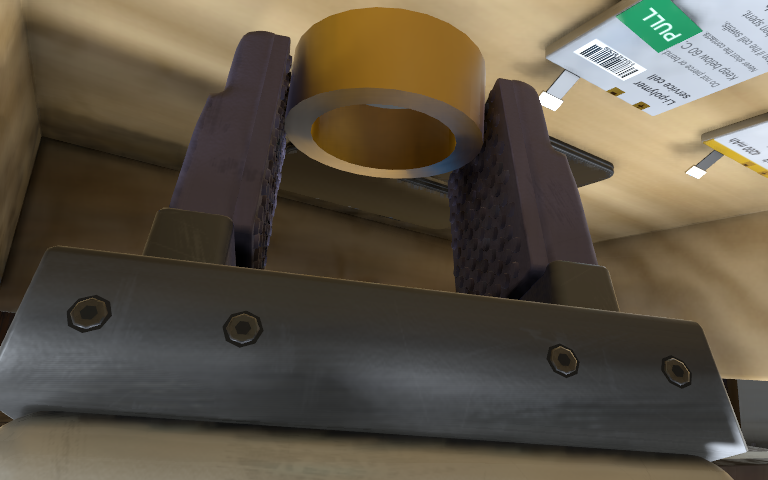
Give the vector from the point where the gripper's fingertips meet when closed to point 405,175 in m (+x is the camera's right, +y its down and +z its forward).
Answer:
(0.007, 0.013, 0.010)

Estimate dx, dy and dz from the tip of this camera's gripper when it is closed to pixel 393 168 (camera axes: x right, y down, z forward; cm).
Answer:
(0.3, 1.2, 0.7)

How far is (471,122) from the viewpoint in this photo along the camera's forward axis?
0.11 m

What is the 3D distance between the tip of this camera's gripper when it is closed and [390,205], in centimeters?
21.5

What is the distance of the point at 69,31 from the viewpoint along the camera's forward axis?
7.54 inches

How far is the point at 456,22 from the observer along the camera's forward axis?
168 millimetres

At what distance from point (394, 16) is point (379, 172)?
0.04 m

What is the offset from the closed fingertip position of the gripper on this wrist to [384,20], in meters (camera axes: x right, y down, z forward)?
(0.001, -0.013, -0.028)

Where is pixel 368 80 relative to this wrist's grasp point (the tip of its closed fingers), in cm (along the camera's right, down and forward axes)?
(-0.2, 0.0, -3.1)

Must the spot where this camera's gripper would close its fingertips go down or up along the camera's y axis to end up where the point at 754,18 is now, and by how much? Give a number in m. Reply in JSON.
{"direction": "up", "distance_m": 0.034}

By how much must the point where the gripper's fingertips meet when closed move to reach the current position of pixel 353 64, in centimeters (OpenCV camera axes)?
(-0.5, -0.4, -3.0)

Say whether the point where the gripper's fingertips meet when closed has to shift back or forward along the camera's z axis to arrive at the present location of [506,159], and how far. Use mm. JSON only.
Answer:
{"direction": "back", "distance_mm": 23}

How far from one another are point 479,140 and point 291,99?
4.2 centimetres

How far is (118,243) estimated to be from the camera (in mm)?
304

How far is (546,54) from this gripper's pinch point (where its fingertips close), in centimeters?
8.1

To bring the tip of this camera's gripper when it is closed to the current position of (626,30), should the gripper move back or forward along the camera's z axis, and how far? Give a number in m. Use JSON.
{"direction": "forward", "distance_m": 0.030}

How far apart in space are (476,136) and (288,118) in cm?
4.2

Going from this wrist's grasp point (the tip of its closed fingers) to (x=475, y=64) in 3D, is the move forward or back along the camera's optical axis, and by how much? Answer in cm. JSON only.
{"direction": "back", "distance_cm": 2.0}

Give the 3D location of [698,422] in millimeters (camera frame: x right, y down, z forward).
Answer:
(43, 25, 69)

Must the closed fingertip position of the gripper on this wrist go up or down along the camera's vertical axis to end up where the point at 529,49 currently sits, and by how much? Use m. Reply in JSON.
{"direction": "up", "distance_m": 0.037}
